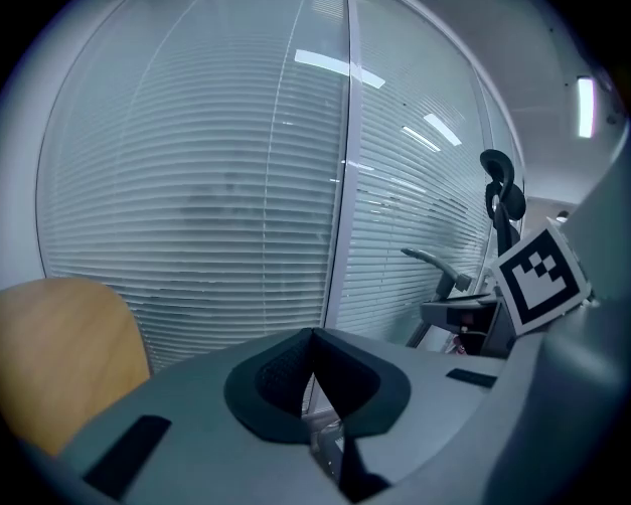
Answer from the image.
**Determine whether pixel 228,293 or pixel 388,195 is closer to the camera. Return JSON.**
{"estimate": "pixel 228,293"}

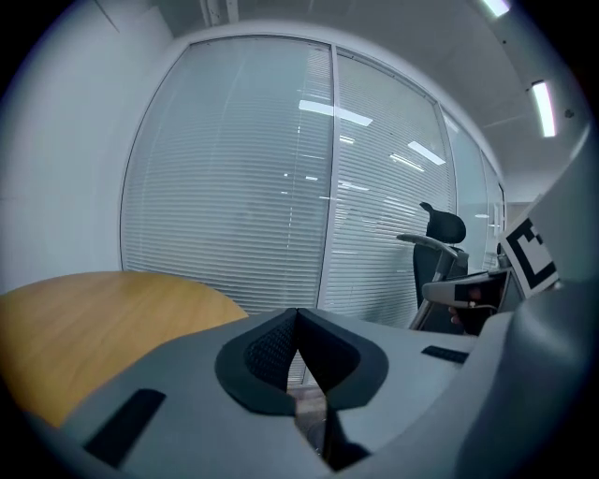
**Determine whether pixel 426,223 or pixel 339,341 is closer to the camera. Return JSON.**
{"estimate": "pixel 339,341"}

